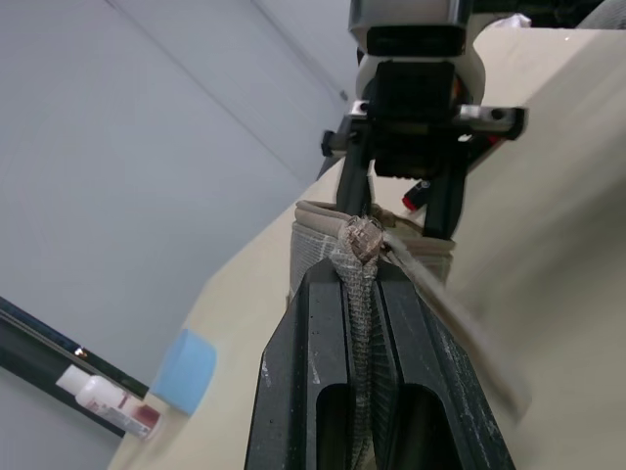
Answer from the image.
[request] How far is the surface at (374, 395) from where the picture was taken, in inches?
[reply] 2.7 in from the camera.
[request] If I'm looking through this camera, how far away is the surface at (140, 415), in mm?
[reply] About 533 mm from the camera.
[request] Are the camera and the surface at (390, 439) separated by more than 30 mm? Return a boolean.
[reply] True
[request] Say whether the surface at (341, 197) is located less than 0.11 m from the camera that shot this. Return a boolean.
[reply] False
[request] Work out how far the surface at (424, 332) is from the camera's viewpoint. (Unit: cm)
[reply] It's 6.8 cm away.
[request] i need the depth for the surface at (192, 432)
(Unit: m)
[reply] I'd estimate 0.435 m.
